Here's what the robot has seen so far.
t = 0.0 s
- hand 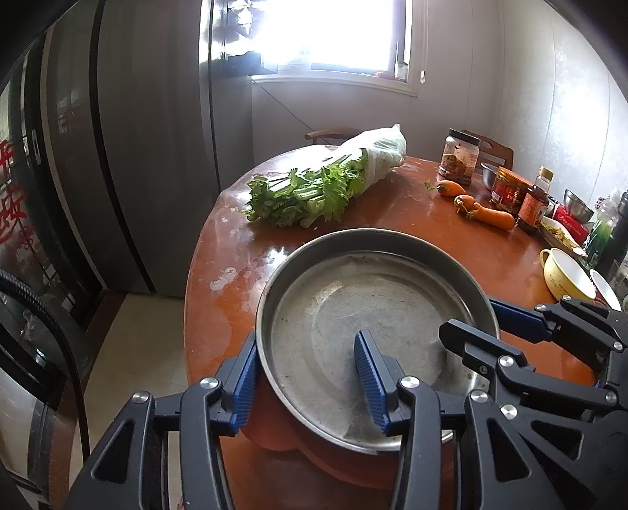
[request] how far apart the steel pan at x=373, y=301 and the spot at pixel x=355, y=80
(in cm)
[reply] Around 135.8 cm
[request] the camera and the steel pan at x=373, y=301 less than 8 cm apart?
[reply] No
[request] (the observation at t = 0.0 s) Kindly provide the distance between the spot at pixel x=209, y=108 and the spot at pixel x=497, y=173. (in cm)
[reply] Around 84.6 cm
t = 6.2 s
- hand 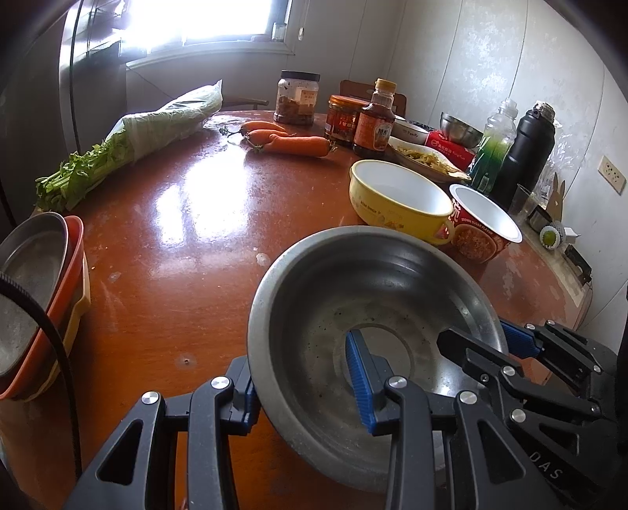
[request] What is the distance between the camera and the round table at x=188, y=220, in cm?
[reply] Around 20.3 cm
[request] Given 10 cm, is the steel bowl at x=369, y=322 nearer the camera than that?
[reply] No
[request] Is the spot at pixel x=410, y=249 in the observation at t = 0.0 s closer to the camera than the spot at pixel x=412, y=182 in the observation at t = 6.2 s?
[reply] Yes
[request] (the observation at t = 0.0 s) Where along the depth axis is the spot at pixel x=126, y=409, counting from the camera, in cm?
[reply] Around 5.4 cm
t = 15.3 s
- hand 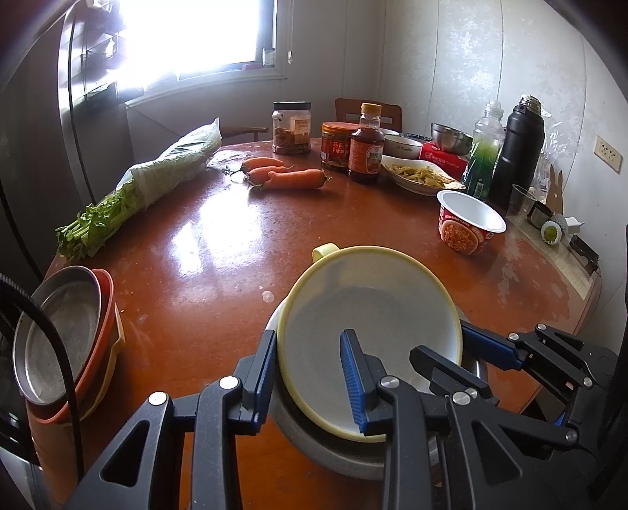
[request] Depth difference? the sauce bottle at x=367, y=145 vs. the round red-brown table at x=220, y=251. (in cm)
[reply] Around 10.8 cm
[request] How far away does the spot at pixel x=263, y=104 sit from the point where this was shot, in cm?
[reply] Around 109.7 cm
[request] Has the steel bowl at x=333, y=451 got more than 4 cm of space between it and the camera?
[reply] Yes
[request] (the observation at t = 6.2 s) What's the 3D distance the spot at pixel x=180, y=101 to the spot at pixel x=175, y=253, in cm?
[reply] Around 38.1 cm
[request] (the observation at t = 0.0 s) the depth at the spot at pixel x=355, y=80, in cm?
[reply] Around 97.2 cm
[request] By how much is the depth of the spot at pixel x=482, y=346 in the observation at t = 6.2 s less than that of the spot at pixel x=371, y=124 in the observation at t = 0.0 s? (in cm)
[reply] 104.9 cm
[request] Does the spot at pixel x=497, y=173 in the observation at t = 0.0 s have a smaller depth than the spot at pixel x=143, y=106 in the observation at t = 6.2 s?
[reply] Yes
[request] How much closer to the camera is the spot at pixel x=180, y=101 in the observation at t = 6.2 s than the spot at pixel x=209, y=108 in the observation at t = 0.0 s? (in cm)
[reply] 26.9 cm
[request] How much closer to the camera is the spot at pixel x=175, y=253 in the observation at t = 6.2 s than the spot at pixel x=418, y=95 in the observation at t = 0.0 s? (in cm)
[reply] 82.2 cm
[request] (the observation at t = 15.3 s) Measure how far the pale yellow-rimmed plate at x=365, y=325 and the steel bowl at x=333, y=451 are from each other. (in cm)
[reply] Around 8.5 cm
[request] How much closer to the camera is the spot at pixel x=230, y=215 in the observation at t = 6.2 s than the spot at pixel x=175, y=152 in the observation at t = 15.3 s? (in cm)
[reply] 15.9 cm
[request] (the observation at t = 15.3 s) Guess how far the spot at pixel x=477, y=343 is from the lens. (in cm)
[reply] Around 12.0 cm
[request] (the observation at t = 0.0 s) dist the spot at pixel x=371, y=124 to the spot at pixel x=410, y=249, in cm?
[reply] Around 131.7 cm
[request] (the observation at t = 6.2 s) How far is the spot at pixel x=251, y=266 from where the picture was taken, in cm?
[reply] Around 17.7 cm
